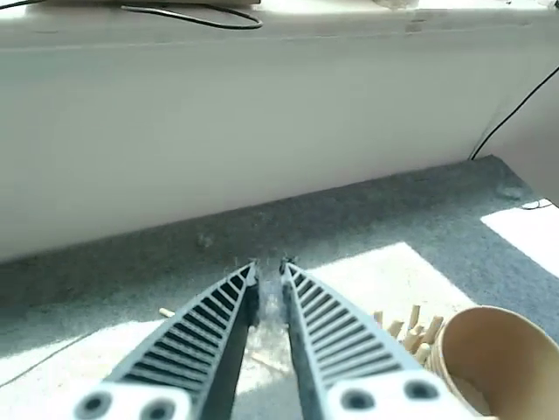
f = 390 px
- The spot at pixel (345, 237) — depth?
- 52.9 cm
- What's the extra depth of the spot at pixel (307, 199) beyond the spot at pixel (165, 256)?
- 9.8 cm
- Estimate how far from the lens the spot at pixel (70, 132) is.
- 36.9 cm
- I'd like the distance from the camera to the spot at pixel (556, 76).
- 60.6 cm
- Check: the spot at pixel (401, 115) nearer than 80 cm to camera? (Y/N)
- Y
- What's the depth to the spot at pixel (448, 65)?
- 49.8 cm
